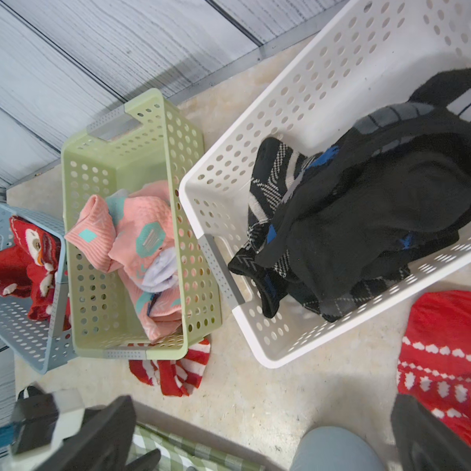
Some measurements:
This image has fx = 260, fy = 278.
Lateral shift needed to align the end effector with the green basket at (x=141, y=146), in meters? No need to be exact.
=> left: 0.20 m
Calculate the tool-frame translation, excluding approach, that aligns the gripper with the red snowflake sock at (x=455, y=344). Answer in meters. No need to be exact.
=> right: 0.17 m, down: 0.09 m
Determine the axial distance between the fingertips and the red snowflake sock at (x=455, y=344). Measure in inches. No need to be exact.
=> approximately 5 in
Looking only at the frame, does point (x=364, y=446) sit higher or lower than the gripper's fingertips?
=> lower
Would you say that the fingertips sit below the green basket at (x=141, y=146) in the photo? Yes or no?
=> yes
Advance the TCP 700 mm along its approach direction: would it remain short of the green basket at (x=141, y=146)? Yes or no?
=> no
